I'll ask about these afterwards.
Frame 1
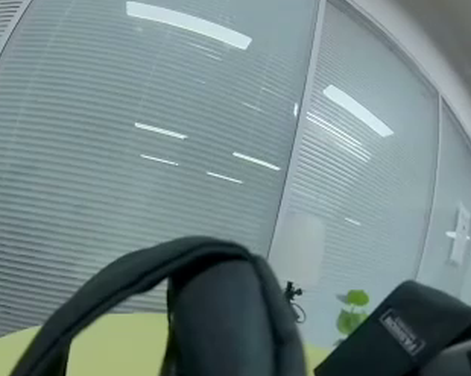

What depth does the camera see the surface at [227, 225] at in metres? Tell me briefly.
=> I'd say 0.76 metres.
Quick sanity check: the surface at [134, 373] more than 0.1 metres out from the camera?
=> yes
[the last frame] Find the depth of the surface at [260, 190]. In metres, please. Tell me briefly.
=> Approximately 0.82 metres.
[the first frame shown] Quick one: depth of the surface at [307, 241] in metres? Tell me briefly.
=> Somewhere near 0.55 metres.
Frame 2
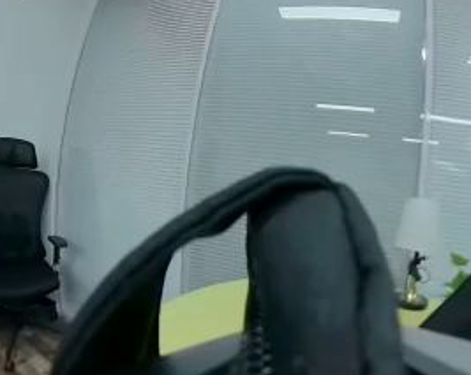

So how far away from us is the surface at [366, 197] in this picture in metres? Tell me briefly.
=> It's 1.02 metres away.
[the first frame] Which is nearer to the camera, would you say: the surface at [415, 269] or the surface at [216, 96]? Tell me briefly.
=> The surface at [216, 96], by the look of it.
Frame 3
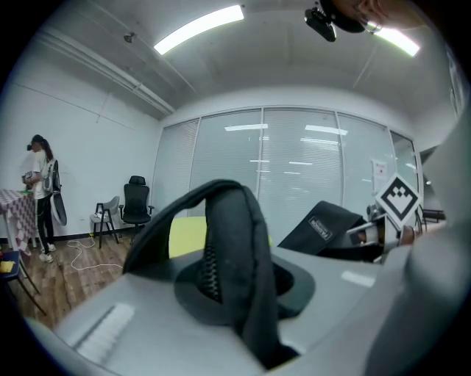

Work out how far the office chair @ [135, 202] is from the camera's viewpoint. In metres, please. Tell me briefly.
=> 1.80 metres or so.
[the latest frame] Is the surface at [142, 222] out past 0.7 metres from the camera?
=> yes
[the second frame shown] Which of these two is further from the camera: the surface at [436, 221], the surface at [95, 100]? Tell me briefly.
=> The surface at [95, 100], I'd say.
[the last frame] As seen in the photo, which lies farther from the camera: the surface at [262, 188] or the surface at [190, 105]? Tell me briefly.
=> The surface at [190, 105] is further.
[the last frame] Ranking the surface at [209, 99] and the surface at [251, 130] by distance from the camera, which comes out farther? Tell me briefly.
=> The surface at [209, 99] lies farther out.
